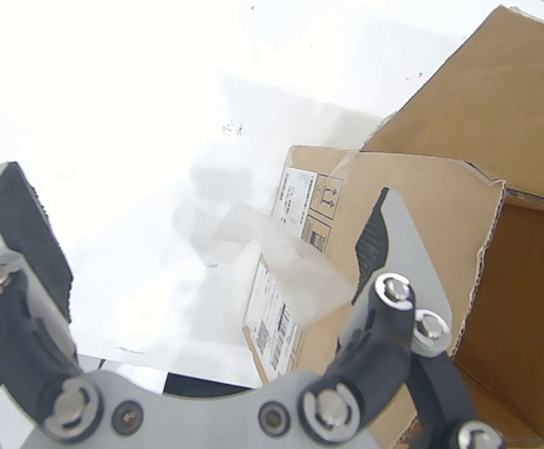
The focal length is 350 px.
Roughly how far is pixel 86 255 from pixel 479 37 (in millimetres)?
399

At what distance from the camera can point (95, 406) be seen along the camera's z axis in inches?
2.45

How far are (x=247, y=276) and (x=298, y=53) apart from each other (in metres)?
0.27

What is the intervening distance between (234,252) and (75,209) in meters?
0.20

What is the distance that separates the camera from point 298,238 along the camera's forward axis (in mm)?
312

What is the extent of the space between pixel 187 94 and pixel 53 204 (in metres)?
0.20

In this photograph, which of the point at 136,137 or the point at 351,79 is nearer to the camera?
the point at 136,137

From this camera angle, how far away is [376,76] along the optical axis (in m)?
0.43

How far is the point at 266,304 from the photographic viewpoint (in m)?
0.35

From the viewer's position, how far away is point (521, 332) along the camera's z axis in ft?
1.48

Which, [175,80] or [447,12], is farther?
[447,12]

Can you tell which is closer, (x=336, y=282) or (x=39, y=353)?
(x=39, y=353)

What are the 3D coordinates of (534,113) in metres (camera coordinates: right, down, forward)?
(0.152, -0.064, 0.215)

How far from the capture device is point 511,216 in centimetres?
48.7

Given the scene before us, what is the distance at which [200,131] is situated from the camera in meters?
0.38

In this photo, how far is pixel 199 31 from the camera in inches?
13.92

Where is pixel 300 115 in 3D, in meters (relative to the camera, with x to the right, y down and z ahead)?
(0.035, -0.128, 0.411)

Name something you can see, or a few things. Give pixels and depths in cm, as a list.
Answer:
- white table (80, 42): 31.9 cm
